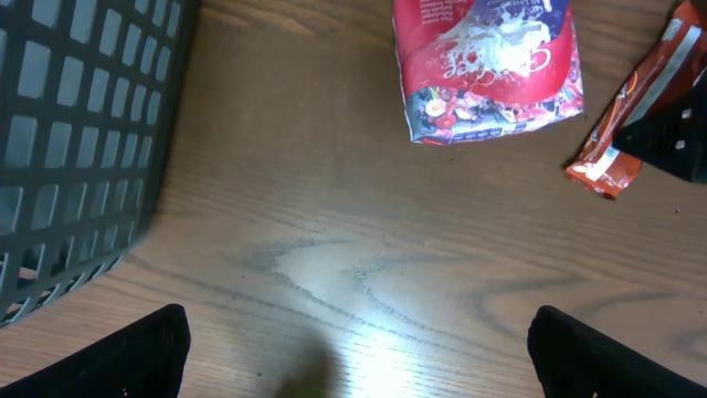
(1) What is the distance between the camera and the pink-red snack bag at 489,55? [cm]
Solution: 26.2
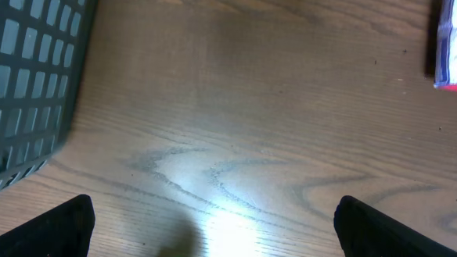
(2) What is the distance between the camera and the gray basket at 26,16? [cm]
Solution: 21.0
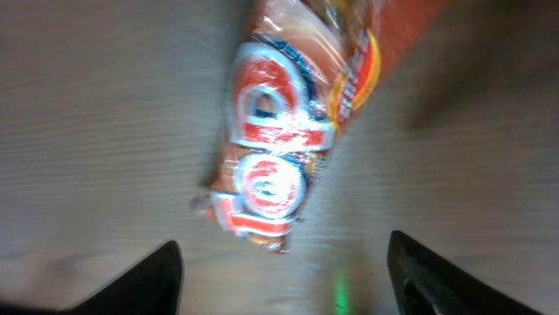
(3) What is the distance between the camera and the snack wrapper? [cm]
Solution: 6.9
